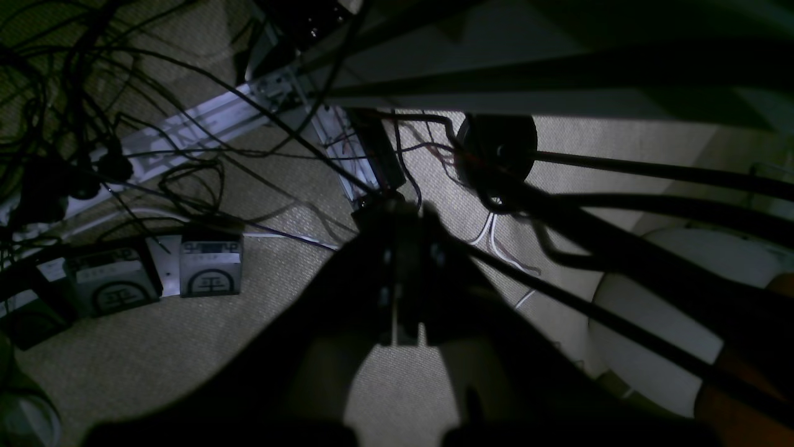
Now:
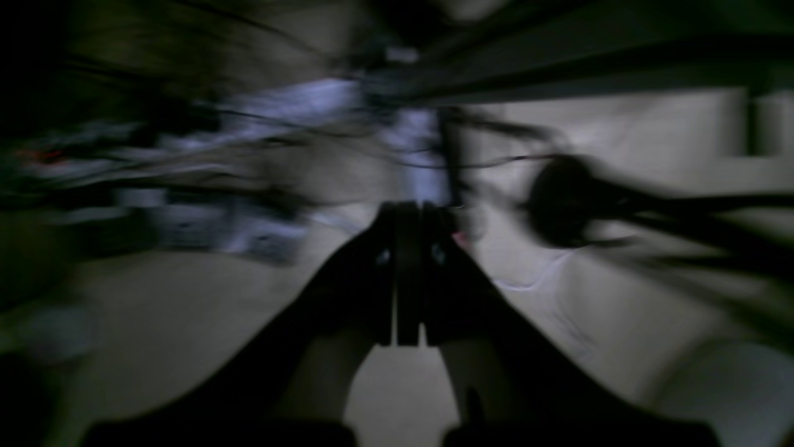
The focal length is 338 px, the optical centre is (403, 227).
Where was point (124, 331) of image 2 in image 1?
[80, 408]
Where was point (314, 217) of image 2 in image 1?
[249, 236]
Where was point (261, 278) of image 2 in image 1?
[211, 314]
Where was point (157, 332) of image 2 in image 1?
[117, 398]
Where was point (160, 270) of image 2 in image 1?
[97, 339]
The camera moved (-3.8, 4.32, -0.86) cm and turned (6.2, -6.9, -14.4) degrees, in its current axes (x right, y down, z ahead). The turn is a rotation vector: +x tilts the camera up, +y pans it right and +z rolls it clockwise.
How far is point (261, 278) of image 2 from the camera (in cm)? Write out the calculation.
Match in image 1: (211, 314)
Lens distortion: small
Corrected for the turn = (211, 314) rotated by (-6.2, 6.9, 14.4) degrees = (238, 303)
Shift in y = 303 − 278 = 25 px
Pixels from centre = 303 − 227 = 76 px
Depth = (focal length × move down − pixels from centre × move ahead) / shift = (338 × 4.32 − 76 × (-0.86)) / 25 = (1460.16 − (-65.36)) / 25 = 1525.52 / 25 = 61.0 cm
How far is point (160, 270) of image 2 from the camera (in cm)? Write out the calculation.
Match in image 1: (97, 339)
Lens distortion: small
Corrected for the turn = (97, 339) rotated by (-6.2, 6.9, 14.4) degrees = (136, 297)
Shift in y = 297 − 270 = 27 px
Pixels from centre = 297 − 227 = 70 px
Depth = (focal length × move down − pixels from centre × move ahead) / shift = (338 × 4.32 − 70 × (-0.86)) / 27 = (1460.16 − (-60.2)) / 27 = 1520.36 / 27 = 56.3 cm
